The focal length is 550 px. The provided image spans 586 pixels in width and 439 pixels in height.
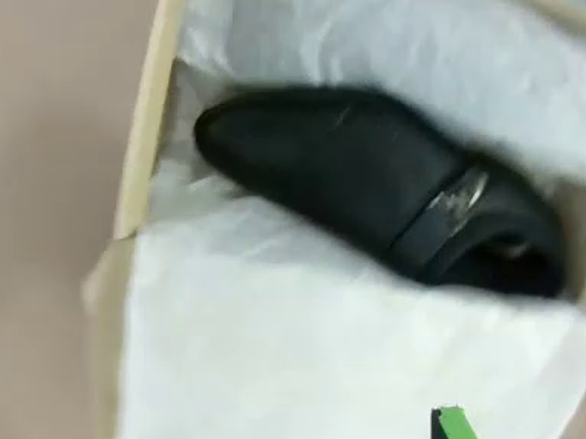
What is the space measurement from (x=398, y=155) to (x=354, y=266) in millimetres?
71

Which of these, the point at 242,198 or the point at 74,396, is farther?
the point at 74,396

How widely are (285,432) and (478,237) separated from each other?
171 mm

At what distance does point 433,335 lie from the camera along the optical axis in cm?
33.2

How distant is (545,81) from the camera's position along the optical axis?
0.299 metres

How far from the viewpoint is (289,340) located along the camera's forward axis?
1.053 feet

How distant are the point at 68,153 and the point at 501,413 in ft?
1.201

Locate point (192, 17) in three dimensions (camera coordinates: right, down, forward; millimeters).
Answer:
(-56, -118, 302)

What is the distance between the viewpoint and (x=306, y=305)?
31.8cm

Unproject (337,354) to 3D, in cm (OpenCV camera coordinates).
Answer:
(2.8, 8.1, 32.9)

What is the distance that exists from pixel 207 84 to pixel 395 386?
0.225m

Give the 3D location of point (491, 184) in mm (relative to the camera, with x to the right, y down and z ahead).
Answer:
(125, -24, 335)

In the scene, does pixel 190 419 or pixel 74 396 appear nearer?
pixel 190 419

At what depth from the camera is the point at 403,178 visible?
32.2cm

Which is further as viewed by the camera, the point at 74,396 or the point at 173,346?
the point at 74,396

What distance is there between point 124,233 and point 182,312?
0.057 meters

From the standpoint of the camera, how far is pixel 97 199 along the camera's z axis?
1.304 feet

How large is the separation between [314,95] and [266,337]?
145 mm

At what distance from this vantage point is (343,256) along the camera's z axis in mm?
330

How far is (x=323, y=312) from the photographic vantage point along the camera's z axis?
0.320 metres

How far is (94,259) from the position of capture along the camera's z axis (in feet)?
1.341
